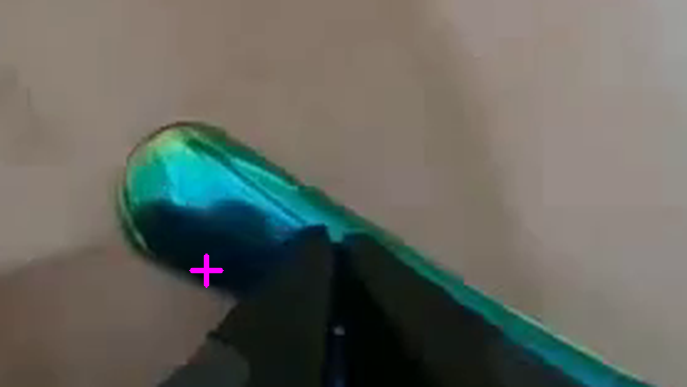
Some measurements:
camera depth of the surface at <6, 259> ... 10.0 cm
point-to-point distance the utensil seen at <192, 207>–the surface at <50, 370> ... 2.7 cm
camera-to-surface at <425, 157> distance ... 11.7 cm
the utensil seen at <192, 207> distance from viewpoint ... 10.2 cm
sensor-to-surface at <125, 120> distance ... 10.7 cm
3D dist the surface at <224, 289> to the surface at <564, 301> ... 4.9 cm
